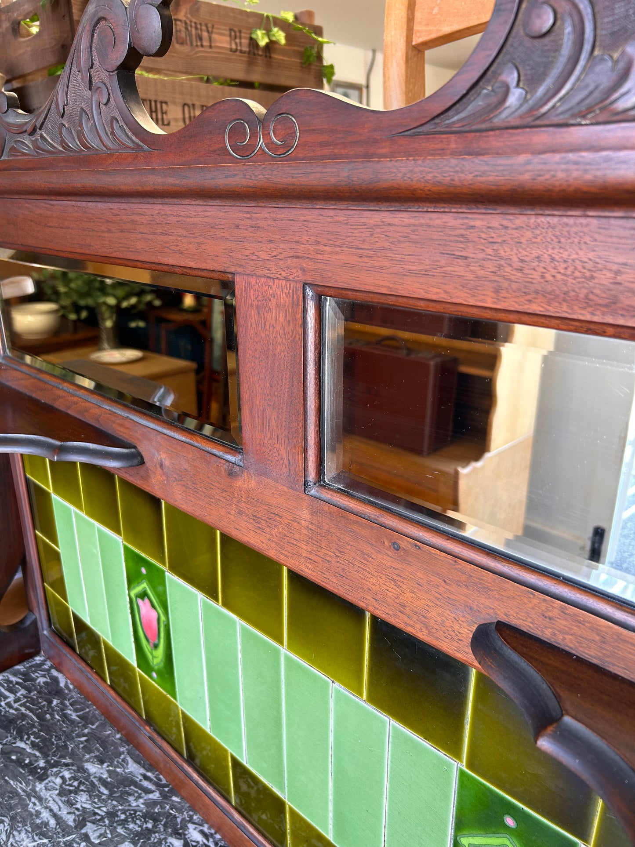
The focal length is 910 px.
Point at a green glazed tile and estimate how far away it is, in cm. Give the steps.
Position in the image: (307, 740)
Opposite edges: (299, 659), (323, 832)
Apparent span = sqrt((323 - 299)**2 + (832 - 659)**2) = 175 px
True span ~ 15.0 cm
Depth = focal length * true span / apparent span = 910 * 15.0 / 175 = 78.0 cm
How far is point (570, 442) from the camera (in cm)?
55.2
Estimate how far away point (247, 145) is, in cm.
61.1
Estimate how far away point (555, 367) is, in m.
0.547
